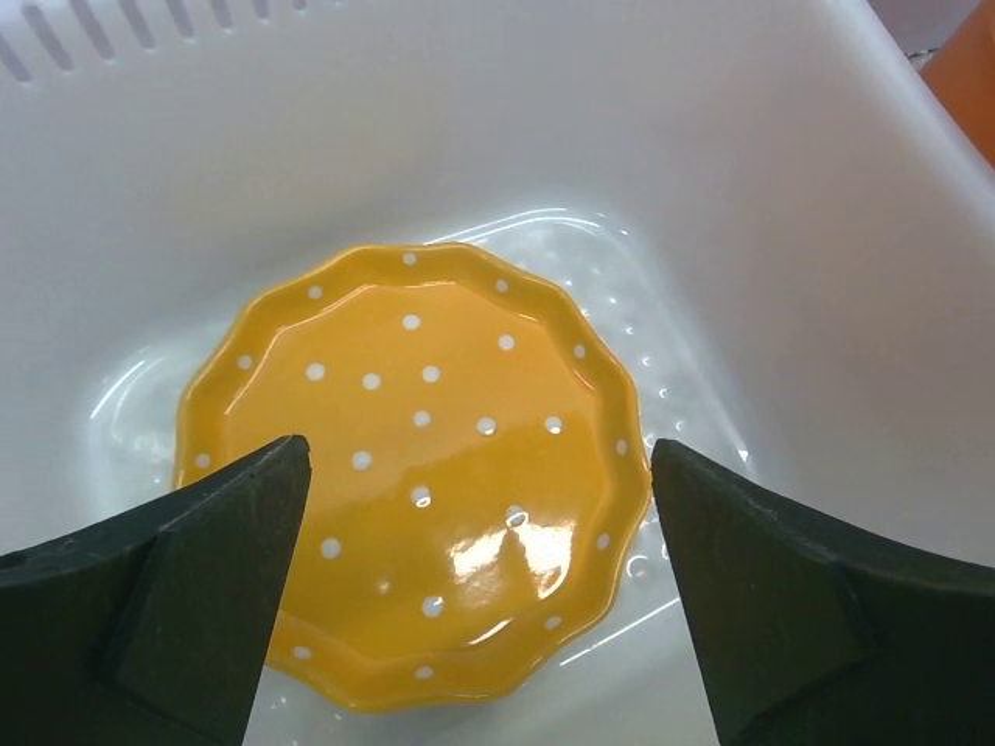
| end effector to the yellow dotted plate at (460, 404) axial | 8.3 centimetres |
